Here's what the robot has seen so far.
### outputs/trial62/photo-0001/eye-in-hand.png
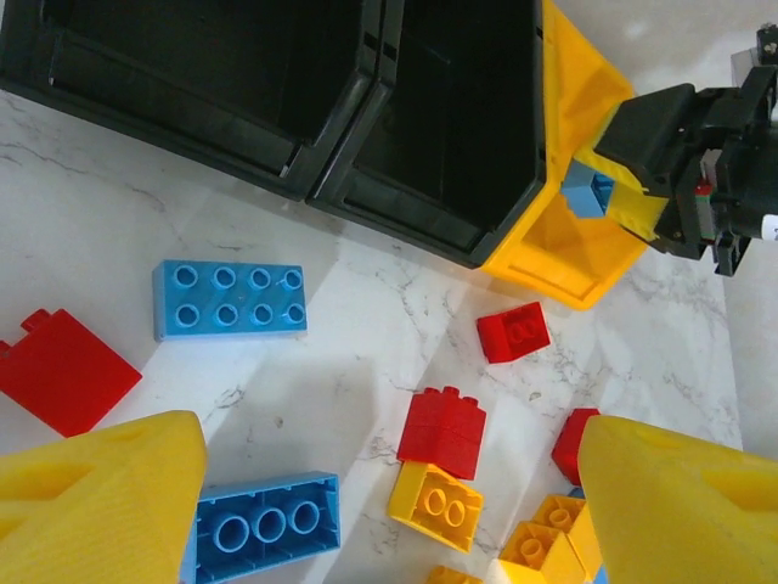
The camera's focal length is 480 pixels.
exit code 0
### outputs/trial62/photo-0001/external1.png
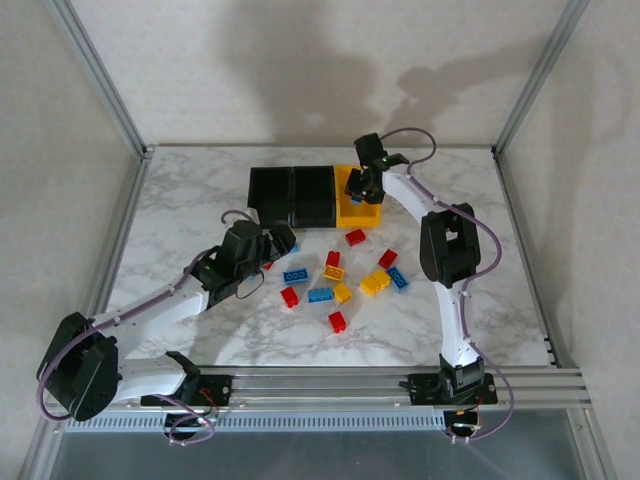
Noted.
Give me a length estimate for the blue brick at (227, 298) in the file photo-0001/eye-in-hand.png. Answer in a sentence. The true length of the blue brick at (227, 298) in the file photo-0001/eye-in-hand.png, not its pixel size, is 2.5 in.
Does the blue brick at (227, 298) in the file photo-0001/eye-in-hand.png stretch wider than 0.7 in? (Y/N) Y
